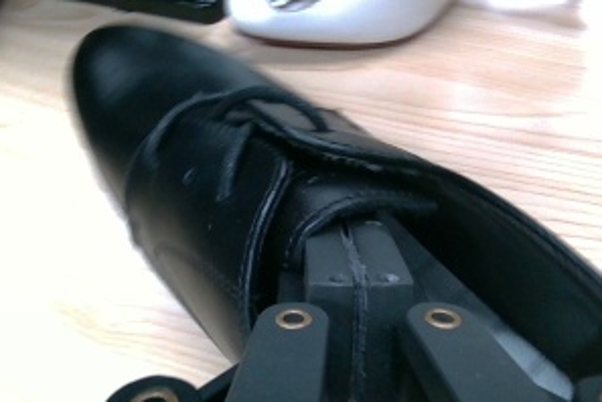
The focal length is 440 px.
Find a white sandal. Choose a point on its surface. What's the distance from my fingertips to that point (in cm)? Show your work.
Where the fingertips would meet: at (339, 258), depth ≈ 11.2 cm
White sandal: at (343, 7), depth ≈ 21.3 cm
Ahead = object depth - fingertip depth = 21.3 - 11.2 = 10.1 cm
Right of the fingertips ≈ 1.0 cm
Down from the fingertips ≈ -11.4 cm
Straight-line distance = √(ahead² + right² + down²) = √(10.1² + 1.0² + (-11.4)²) = 15.3 cm
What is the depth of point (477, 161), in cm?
20.3
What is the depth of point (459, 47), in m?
0.232
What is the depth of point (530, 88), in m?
0.215
